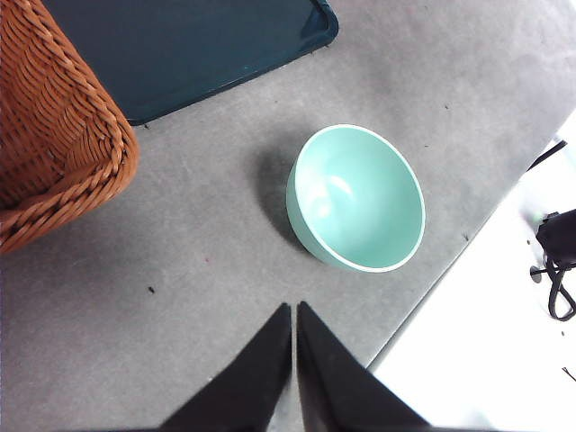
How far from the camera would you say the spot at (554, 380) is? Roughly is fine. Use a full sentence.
The spot at (554, 380) sits 43 cm from the camera.
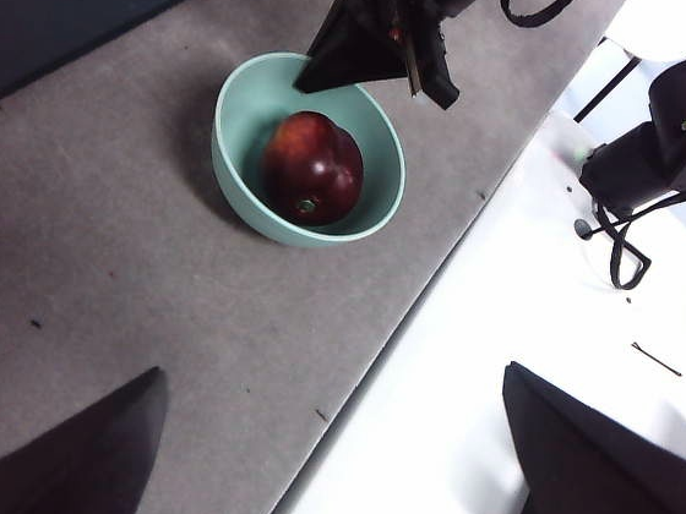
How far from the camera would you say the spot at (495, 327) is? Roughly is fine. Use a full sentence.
The spot at (495, 327) sits 40 cm from the camera.
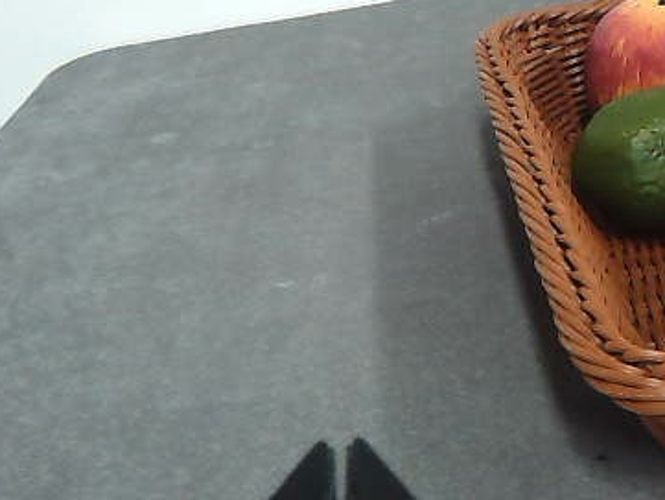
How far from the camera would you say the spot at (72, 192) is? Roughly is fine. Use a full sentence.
The spot at (72, 192) sits 50 cm from the camera.
